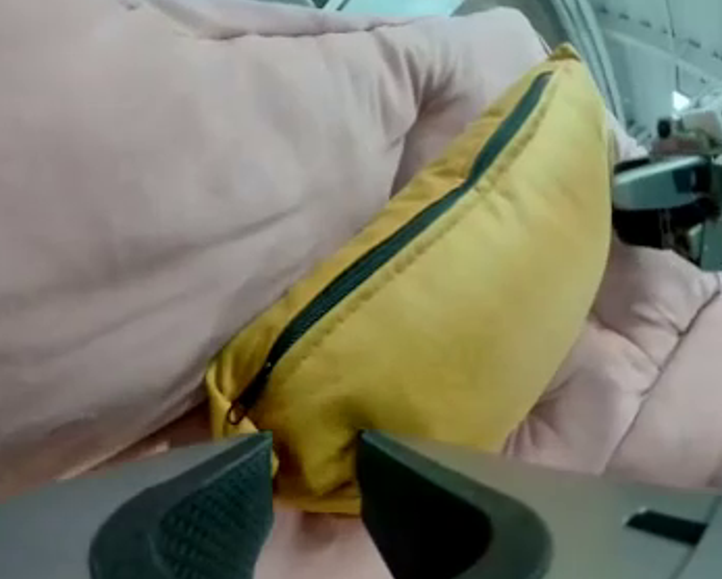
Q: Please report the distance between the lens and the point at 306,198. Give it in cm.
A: Roughly 13.7 centimetres
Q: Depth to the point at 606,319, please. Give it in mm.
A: Roughly 324 millimetres
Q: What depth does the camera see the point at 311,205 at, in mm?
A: Roughly 140 millimetres
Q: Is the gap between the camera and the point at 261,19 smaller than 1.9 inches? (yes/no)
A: No
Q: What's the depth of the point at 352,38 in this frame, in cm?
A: Roughly 17.4 centimetres
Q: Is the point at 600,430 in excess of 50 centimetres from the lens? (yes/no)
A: No
